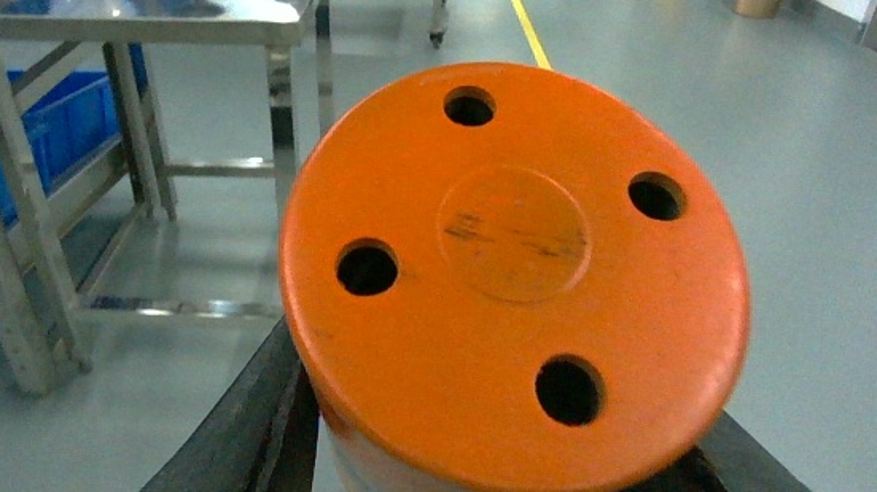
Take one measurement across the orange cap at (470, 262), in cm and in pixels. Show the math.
Physical span ≈ 4.9 cm
Opposite edges: (295, 185), (734, 380)
Apparent span = sqrt((734 - 295)^2 + (380 - 185)^2) = 480 px
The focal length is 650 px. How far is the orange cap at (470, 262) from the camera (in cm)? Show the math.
Distance from the camera = focal length * physical span / apparent span = 650 * 4.9 / 480 = 6.6 cm
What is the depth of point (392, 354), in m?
0.064
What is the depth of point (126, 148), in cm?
172.2
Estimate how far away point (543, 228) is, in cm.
6.4
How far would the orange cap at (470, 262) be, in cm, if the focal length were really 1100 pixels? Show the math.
Distance from the camera = focal length * physical span / apparent span = 1100 * 4.9 / 480 = 11.2 cm
